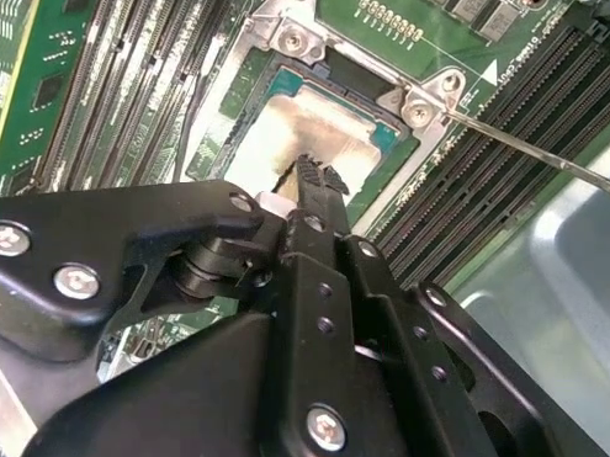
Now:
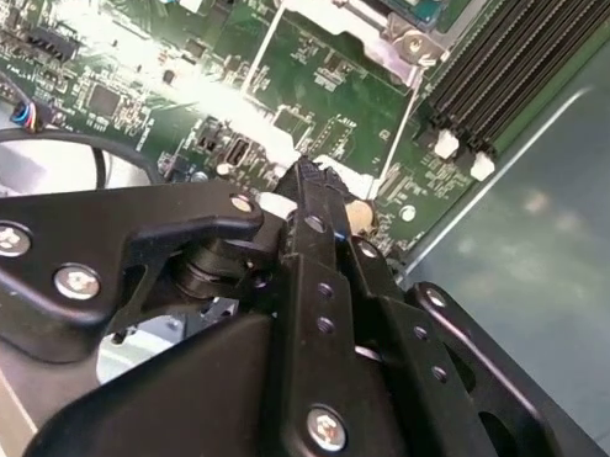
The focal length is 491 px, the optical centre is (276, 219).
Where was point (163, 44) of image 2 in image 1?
hidden
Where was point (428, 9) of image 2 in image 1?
hidden
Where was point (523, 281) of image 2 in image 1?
hidden
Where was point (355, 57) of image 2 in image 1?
hidden
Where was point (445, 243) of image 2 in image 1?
hidden
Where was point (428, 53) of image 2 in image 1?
hidden
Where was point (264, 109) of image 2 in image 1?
hidden
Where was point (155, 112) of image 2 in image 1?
hidden
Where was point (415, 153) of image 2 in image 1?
hidden
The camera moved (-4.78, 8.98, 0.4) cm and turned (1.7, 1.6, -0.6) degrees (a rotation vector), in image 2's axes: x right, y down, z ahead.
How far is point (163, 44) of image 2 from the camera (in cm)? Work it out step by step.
In image 1: hidden, so can't triangulate
Estimated depth ≈ 19.3 cm
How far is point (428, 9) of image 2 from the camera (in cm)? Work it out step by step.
In image 1: hidden, so can't triangulate
Estimated depth ≈ 18.1 cm
